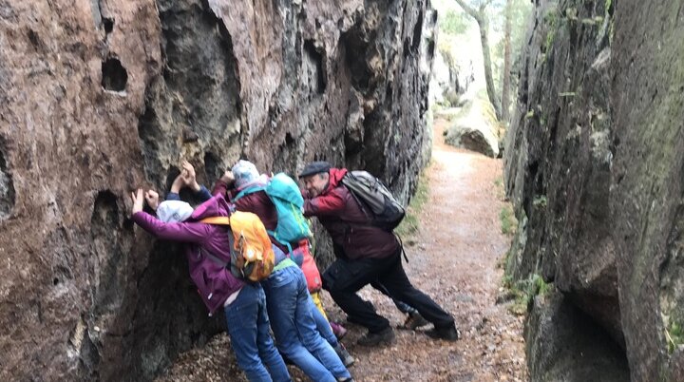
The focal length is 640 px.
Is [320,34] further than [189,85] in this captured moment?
Yes

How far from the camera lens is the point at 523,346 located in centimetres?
782

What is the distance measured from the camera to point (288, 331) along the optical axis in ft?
21.1

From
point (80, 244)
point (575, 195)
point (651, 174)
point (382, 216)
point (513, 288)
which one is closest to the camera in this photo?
point (651, 174)

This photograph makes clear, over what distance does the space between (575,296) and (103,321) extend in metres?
4.19

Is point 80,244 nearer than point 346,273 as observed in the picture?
Yes

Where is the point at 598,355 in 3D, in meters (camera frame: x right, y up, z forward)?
(2.36, -1.51, 5.87)

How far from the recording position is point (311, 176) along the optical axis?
25.6 ft

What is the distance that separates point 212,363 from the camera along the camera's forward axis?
7.17 metres

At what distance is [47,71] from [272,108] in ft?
14.7

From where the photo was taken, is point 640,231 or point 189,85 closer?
point 640,231

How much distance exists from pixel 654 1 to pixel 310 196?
4.65 m

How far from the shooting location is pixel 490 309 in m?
9.77

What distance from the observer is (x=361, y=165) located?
589 inches

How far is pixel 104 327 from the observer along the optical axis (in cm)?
553

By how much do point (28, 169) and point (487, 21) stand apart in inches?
1389

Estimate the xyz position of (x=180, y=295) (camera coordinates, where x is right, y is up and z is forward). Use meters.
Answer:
(-1.81, -1.17, 7.20)

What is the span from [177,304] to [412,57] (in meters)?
14.0

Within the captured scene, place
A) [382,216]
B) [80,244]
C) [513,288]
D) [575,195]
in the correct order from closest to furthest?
[80,244] < [575,195] < [382,216] < [513,288]

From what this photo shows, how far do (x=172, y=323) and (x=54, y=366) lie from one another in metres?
2.27

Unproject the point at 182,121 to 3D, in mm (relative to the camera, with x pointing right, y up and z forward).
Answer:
(-1706, 749, 6855)

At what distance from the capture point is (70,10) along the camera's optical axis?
5047 mm

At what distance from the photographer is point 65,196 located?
4922 millimetres
